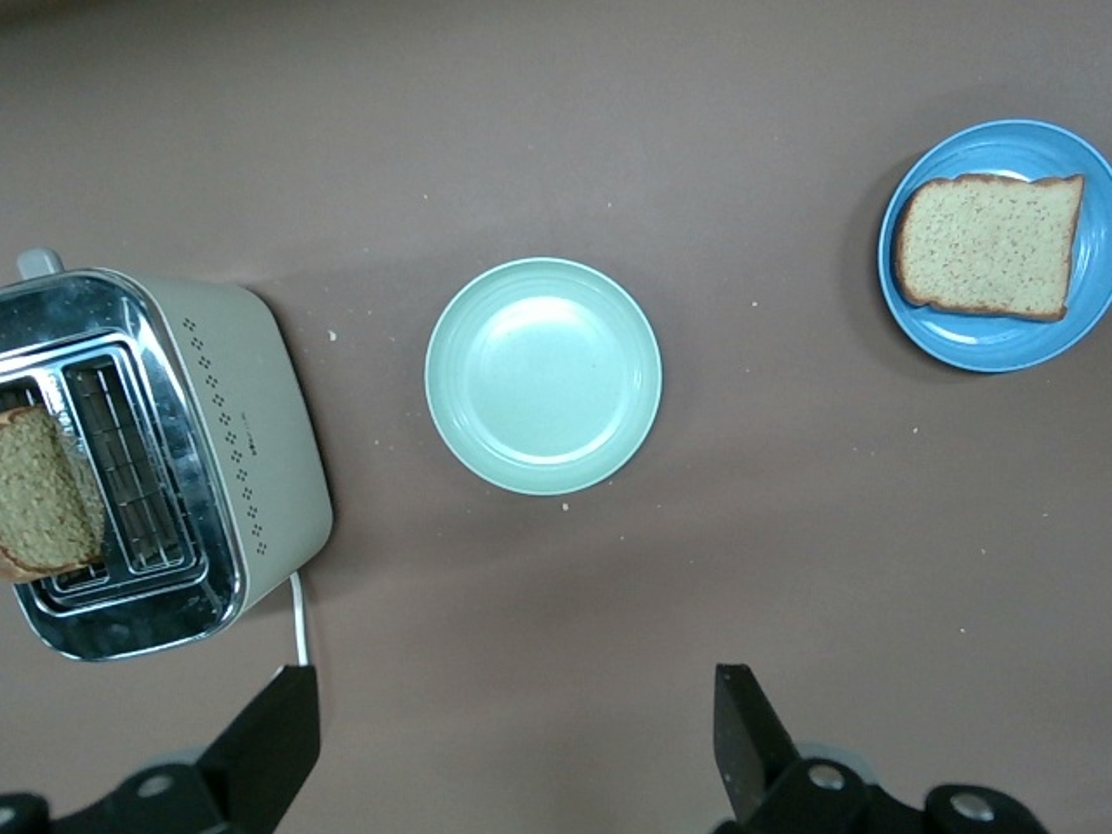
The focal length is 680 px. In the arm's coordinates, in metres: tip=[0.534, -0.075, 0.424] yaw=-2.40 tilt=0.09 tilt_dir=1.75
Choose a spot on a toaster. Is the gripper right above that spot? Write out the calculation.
Toaster: pixel (167, 381)
Where the gripper would land: (575, 414)
Offset right in the image ≈ -0.247 m
Offset up in the image ≈ 0.050 m
Image right, in the arm's axes = (cos(yaw), sin(yaw)) = (cos(-2.40), sin(-2.40)) = (-0.737, -0.675)
Image up, in the arm's axes = (-sin(yaw), cos(yaw)) = (0.675, -0.737)
Move = offset right * image right + offset up * image up = -0.247 * (-0.737, -0.675) + 0.050 * (0.675, -0.737) = (0.216, 0.130) m
Goal = tip + move = (0.534, -0.075) + (0.216, 0.130) = (0.750, 0.055) m
Distance to move = sqrt(0.216^2 + 0.130^2) = 0.252 m
Lined up (within 0.02 m)? 0.252 >= 0.02, so no
